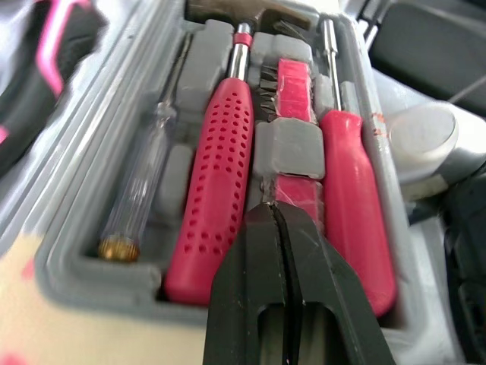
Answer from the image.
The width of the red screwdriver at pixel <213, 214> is 2.0 cm.
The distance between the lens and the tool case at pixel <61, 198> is 8.8 cm.
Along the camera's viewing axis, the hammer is 17.1 cm out.
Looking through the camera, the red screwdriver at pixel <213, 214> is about 9.8 cm away.
